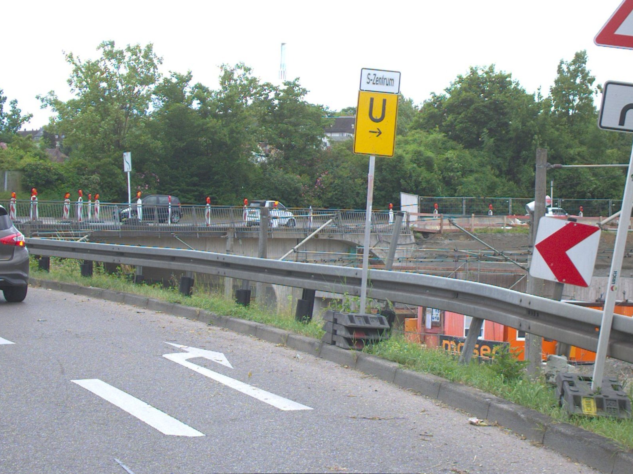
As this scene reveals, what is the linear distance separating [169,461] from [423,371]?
12.5 ft

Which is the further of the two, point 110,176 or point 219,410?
point 110,176

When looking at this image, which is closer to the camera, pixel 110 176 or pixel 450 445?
pixel 450 445

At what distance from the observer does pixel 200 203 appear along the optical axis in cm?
7651

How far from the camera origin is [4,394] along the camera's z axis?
10.7m

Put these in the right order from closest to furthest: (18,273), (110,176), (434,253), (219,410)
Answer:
1. (219,410)
2. (18,273)
3. (434,253)
4. (110,176)

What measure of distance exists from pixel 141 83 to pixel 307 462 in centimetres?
7242

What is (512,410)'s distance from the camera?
30.2ft

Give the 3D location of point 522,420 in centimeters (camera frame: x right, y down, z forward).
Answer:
(138, 122, 908)

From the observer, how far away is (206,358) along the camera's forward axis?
524 inches

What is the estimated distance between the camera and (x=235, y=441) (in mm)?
8746

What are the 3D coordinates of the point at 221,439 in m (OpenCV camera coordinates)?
(-0.61, 1.30, 8.75)

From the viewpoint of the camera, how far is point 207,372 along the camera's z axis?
1227 centimetres

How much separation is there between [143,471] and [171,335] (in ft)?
25.5

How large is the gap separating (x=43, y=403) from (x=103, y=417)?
0.85 meters

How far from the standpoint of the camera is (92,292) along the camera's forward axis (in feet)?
70.6

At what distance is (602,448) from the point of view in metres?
7.91

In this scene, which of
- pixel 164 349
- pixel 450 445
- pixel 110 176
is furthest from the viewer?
pixel 110 176

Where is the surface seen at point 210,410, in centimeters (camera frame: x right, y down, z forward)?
(-79, 128, 1006)

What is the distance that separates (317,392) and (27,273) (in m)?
8.89

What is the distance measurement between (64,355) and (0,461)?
17.9 feet

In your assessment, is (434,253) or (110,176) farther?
(110,176)

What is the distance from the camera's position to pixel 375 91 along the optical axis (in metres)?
13.0
